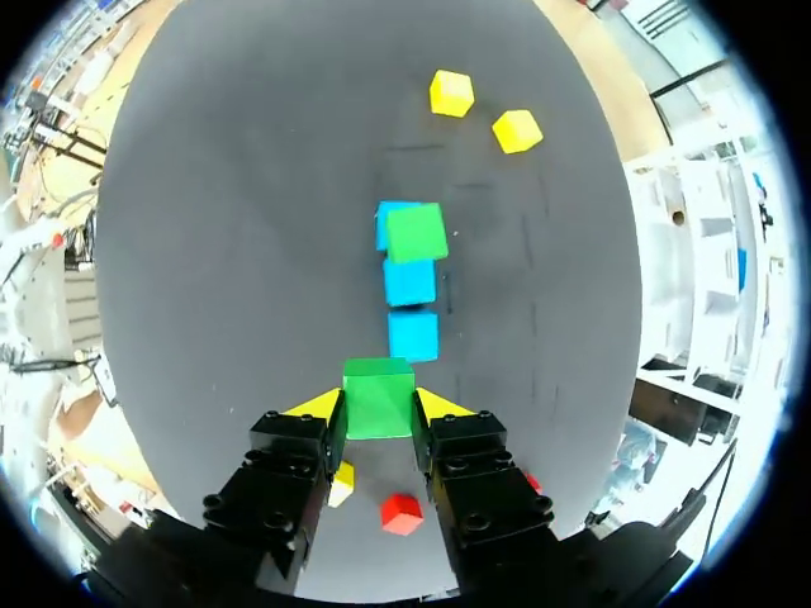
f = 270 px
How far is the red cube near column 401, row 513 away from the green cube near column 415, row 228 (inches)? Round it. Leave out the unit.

10

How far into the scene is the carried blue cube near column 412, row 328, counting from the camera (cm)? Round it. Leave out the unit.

17

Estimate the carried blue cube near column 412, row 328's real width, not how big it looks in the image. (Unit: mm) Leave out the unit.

32

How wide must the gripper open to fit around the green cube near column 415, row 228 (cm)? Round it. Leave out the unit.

3

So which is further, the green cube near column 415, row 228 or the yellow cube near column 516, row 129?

yellow cube

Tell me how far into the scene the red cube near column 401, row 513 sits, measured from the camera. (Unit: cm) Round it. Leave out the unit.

19

